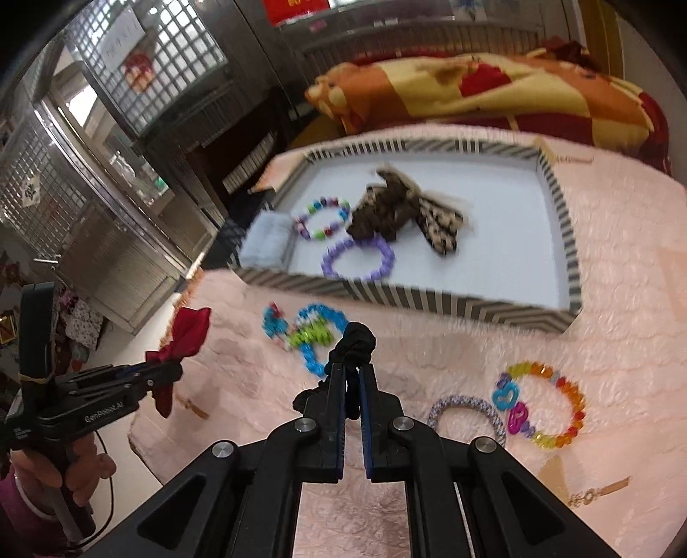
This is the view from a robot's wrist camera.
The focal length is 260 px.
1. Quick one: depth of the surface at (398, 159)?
32.0 cm
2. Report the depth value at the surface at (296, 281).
24.0 cm
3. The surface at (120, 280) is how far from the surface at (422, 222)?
232.4 cm
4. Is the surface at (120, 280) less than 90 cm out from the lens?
No
